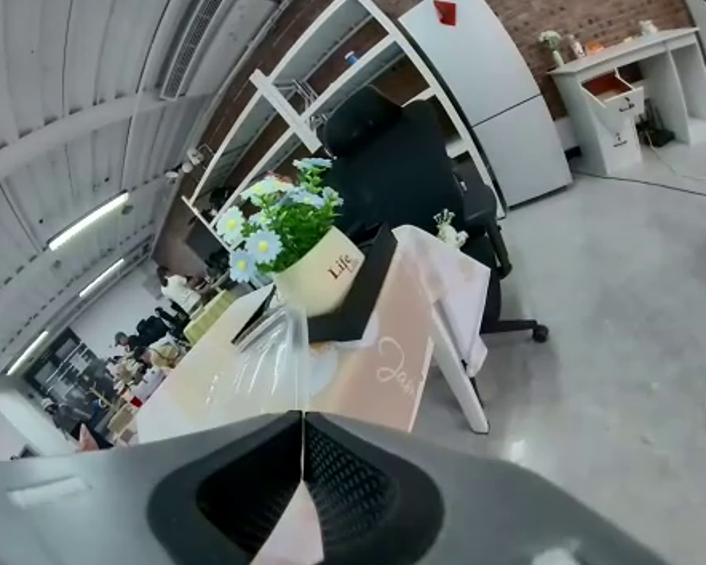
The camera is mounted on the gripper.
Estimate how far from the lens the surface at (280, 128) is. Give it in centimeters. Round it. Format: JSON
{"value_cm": 231}
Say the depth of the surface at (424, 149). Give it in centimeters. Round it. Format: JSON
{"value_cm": 85}
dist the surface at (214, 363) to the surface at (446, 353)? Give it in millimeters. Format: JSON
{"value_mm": 544}
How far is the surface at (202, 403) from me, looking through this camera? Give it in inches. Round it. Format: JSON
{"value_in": 14}
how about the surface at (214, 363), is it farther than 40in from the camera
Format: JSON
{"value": false}
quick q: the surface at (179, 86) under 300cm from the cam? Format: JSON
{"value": true}
